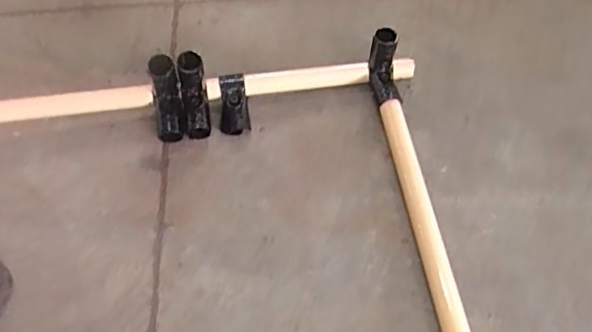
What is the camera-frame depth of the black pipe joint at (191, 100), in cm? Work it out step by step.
Opposite edges: (187, 50), (200, 138)
Real size across the line of sight ≈ 11.2 cm
Size in pixels = √((200 − 187)² + (138 − 50)²) = 89 px
Focal length ≈ 580 px
Depth = focal length × real size ÷ size in pixels = 580 × 11.2 ÷ 89 = 73.0 cm
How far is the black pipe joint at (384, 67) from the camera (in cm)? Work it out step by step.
Opposite edges: (380, 28), (384, 102)
Real size across the line of sight ≈ 9.5 cm
Size in pixels = √((384 − 380)² + (102 − 28)²) = 74 px
Depth = focal length × real size ÷ size in pixels = 580 × 9.5 ÷ 74 = 74.5 cm
